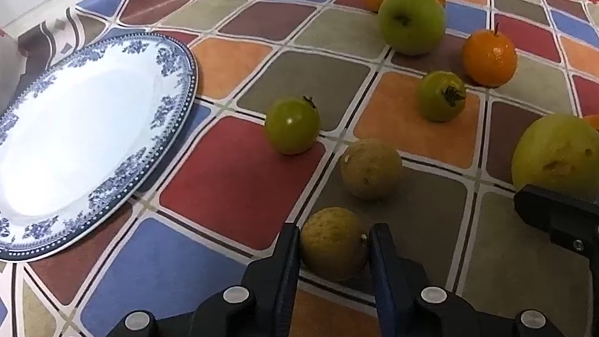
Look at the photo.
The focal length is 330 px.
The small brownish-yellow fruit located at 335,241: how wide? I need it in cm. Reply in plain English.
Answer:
In reality, the small brownish-yellow fruit located at 335,241 is 2.2 cm wide.
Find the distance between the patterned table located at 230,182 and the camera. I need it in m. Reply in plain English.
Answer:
The distance from the camera to the patterned table located at 230,182 is 0.161 m.
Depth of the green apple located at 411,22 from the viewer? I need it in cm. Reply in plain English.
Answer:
The green apple located at 411,22 appears at a camera distance of 20.7 cm.
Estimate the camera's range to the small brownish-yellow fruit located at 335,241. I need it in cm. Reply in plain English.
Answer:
Along the camera's viewing axis, the small brownish-yellow fruit located at 335,241 is 10.7 cm out.
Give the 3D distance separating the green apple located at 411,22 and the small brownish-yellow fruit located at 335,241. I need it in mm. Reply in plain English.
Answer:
distance from the green apple located at 411,22 to the small brownish-yellow fruit located at 335,241 is roughly 161 mm
